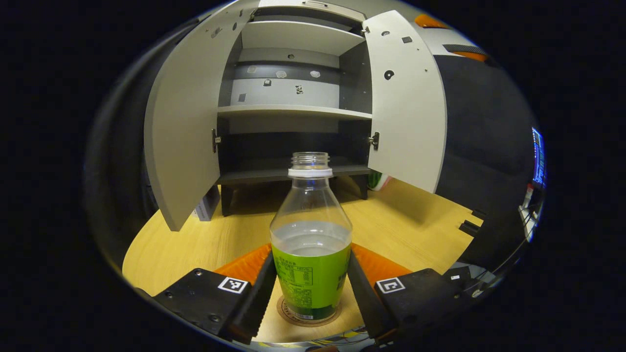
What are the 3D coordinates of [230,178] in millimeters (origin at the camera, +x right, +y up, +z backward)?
(-216, -2, -375)

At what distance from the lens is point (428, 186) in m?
0.282

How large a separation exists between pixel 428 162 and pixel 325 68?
2.176 feet

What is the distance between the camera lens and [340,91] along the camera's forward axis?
2.052 ft

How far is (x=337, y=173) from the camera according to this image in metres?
0.459

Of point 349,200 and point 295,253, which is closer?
point 295,253

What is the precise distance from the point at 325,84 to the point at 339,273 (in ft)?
2.530

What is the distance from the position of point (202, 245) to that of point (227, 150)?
14.12 inches

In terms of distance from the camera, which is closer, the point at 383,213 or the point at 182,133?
the point at 182,133

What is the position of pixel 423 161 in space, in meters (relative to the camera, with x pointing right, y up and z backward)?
(0.257, 0.045, -0.294)

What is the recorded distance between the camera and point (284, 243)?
0.100 meters

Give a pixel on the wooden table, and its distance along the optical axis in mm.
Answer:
(406, 229), 389 mm

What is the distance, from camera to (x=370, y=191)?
642mm

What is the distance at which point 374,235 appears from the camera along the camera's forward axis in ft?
1.233

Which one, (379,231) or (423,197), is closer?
(379,231)

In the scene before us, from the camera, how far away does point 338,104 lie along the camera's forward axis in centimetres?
66.2

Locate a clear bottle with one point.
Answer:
(310, 274)

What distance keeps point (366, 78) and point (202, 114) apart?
53.3cm

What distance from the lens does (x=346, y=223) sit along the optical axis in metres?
0.114

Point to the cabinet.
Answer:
[293,112]

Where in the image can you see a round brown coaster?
[286, 316]
